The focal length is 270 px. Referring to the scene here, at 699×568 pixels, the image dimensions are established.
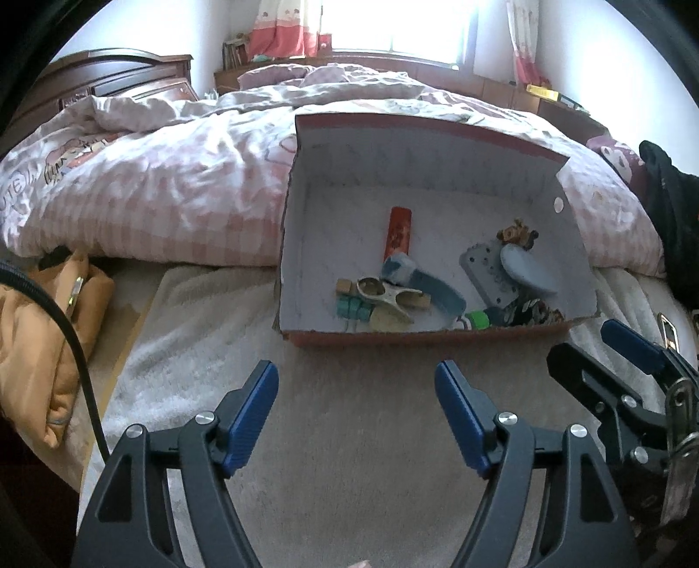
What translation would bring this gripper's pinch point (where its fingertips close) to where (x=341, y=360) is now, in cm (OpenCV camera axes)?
(-1.0, 1.5, 6.4)

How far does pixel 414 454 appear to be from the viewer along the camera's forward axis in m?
0.148

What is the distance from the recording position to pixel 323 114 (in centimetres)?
17.6

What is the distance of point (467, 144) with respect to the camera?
7.98 inches

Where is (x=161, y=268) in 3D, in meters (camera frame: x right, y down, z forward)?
(-0.239, -0.031, 0.267)

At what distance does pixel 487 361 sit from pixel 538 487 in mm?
115

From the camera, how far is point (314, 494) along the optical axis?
129mm

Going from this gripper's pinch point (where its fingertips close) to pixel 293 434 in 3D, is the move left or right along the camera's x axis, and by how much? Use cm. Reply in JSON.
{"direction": "left", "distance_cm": 4.0}

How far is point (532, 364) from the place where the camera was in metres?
0.190

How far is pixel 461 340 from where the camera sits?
7.43 inches

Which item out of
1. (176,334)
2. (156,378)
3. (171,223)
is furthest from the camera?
(171,223)

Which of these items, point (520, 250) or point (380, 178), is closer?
point (520, 250)

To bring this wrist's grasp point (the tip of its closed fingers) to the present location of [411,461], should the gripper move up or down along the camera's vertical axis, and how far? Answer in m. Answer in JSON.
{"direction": "down", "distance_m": 0.073}

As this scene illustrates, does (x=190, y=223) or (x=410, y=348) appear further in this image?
(x=190, y=223)

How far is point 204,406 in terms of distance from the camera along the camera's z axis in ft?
0.533

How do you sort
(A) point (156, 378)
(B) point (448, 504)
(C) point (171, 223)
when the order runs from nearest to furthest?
1. (B) point (448, 504)
2. (A) point (156, 378)
3. (C) point (171, 223)

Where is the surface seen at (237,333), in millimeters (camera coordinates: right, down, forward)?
(-99, 34, 209)

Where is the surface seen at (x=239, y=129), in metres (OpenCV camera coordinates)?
(-0.177, -0.251, 0.327)

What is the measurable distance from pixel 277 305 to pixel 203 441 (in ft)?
0.363

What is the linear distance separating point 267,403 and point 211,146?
0.339 meters

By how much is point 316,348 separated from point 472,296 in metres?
0.141

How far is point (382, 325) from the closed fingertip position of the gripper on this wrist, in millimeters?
74

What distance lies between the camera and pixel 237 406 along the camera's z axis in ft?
0.254

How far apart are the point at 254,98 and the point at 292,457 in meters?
0.600

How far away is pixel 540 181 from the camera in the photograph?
230mm

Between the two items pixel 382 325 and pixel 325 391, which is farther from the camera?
pixel 382 325

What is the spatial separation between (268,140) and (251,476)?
342 mm
